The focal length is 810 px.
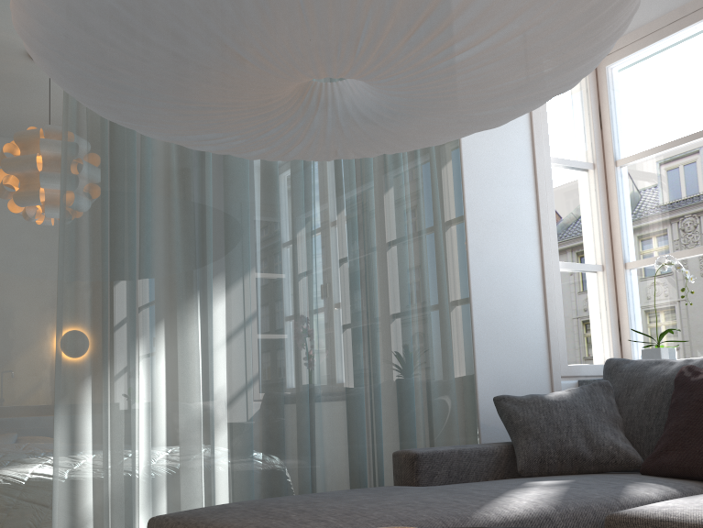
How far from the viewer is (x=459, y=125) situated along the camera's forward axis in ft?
7.22

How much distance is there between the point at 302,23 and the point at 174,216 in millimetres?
1516

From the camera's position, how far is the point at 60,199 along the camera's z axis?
2.77 meters

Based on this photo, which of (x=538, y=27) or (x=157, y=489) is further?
(x=157, y=489)

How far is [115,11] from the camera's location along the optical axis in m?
1.60

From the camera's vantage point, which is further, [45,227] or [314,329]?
[314,329]

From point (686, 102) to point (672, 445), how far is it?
29.5 metres

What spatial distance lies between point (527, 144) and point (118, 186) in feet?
6.71

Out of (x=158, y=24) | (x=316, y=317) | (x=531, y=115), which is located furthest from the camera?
(x=531, y=115)

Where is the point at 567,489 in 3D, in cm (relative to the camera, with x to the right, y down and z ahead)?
(67, 70, 250)

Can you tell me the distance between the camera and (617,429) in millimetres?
3104

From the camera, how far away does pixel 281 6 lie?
1.55 metres

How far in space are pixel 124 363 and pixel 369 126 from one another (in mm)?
1254

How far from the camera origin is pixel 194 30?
162 cm

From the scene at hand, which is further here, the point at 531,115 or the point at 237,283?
the point at 531,115

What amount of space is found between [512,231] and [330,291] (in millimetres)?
1058

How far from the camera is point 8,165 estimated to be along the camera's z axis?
2.70 metres

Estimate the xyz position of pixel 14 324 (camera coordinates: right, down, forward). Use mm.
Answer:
(-1105, 199, 2613)

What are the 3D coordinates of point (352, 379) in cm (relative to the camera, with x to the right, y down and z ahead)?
(0, 47, 325)

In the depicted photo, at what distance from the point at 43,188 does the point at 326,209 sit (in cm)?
111

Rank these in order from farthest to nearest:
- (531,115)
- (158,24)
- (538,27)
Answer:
(531,115), (538,27), (158,24)

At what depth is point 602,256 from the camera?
416cm

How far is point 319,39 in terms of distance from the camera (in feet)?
5.42
